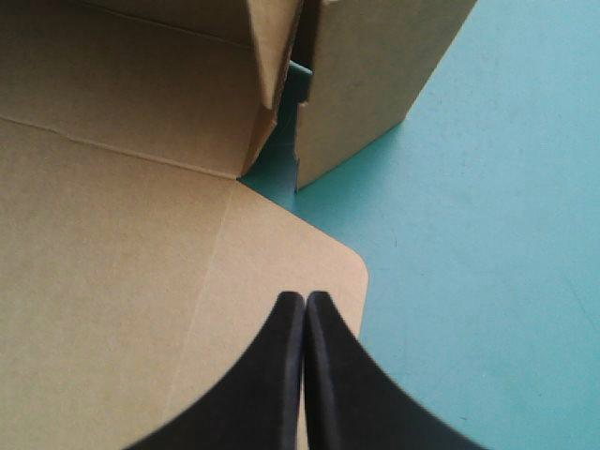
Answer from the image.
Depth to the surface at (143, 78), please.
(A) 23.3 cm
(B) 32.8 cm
B
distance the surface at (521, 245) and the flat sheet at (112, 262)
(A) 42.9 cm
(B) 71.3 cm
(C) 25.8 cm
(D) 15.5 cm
C
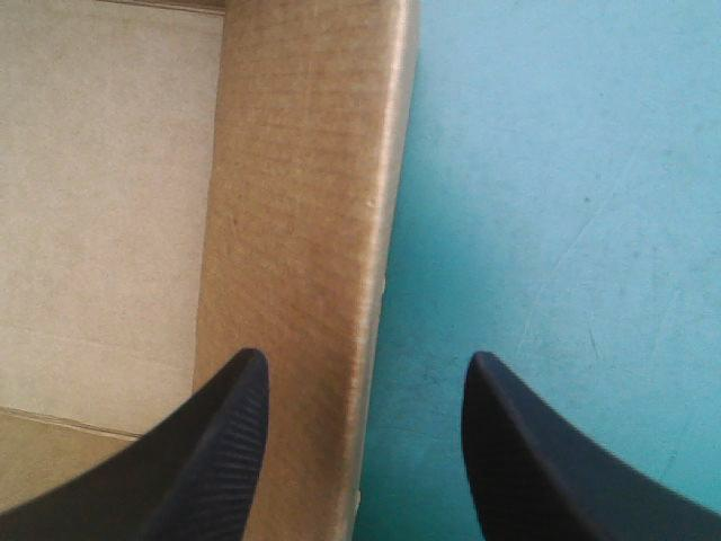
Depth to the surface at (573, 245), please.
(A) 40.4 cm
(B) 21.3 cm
B
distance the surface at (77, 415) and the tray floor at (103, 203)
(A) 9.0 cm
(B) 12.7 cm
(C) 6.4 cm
A
